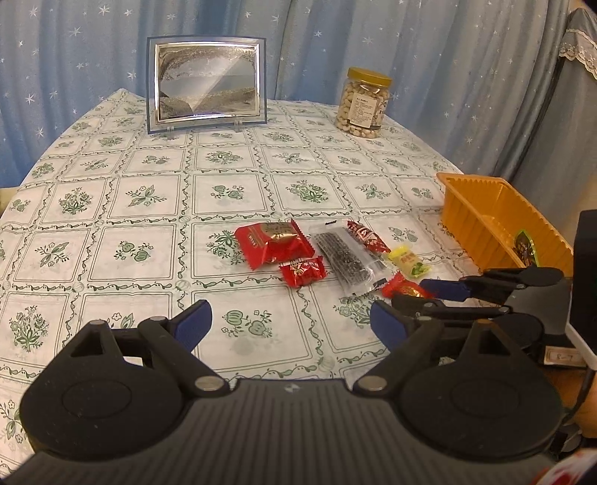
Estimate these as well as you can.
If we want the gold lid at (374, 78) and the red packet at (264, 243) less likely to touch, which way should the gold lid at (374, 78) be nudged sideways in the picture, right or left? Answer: Right
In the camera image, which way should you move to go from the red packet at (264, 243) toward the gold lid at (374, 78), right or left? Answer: Right
